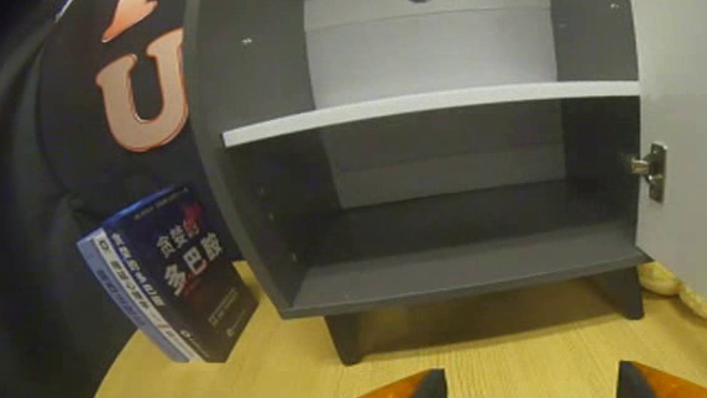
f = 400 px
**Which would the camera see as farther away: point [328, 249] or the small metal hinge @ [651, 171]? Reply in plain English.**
Comparing the small metal hinge @ [651, 171] and point [328, 249], the more distant object is point [328, 249].

